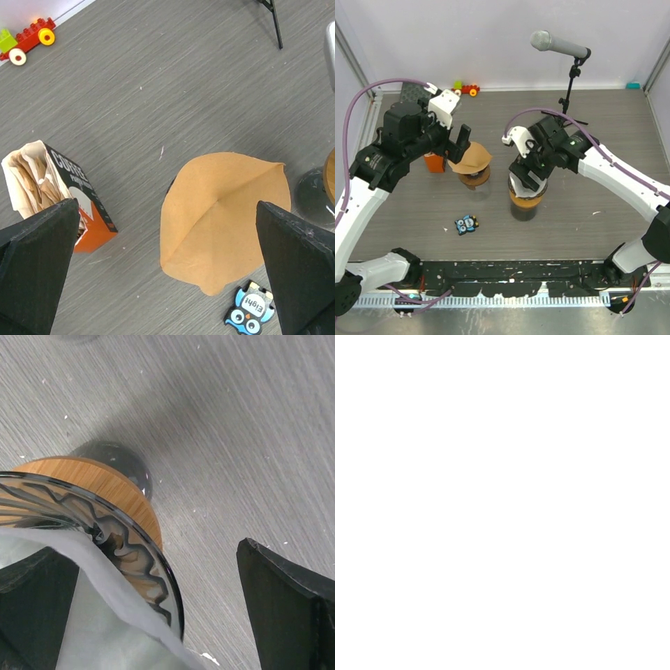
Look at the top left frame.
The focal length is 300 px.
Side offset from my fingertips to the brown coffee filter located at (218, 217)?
right: 4.7 cm
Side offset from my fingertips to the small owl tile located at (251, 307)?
right: 11.0 cm
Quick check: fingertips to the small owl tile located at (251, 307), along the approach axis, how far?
3.6 cm
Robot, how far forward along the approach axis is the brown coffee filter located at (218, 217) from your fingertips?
6.9 cm
